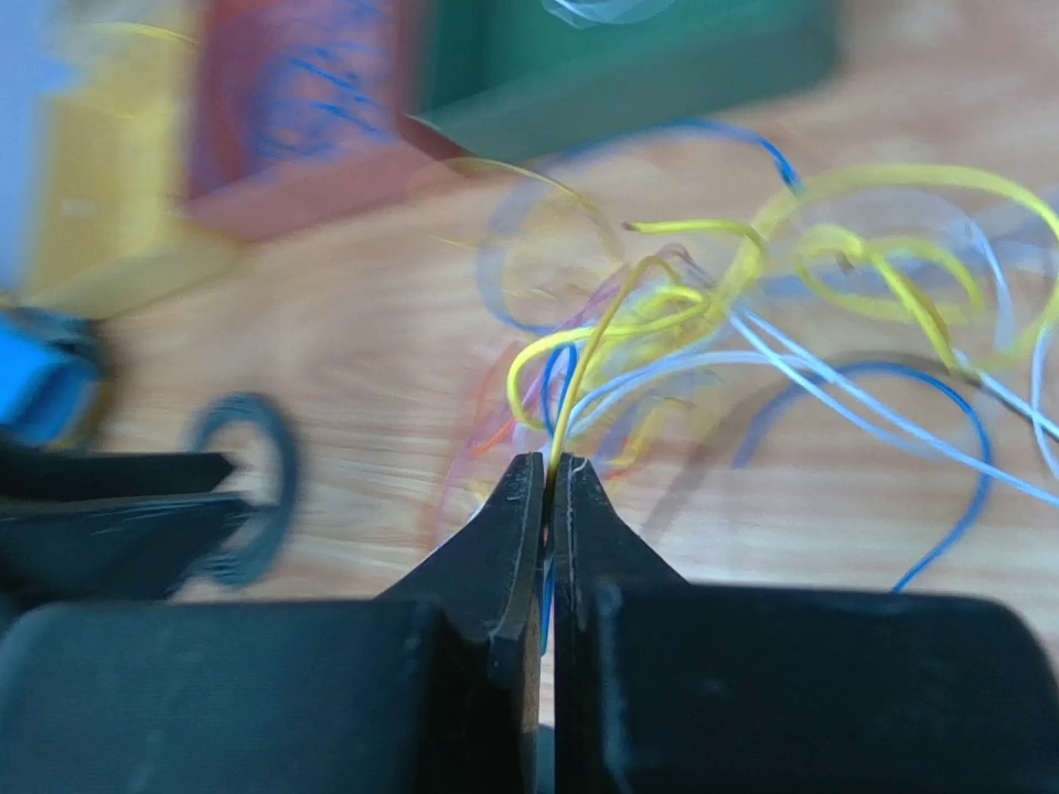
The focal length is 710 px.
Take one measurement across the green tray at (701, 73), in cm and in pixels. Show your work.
Physical size ≈ 18.1 cm
Opposite edges: (418, 80), (817, 80)
Size in pixels = 817 - 418 = 399 px
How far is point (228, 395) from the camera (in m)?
0.47
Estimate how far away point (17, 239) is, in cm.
70.3
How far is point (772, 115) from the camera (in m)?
0.30
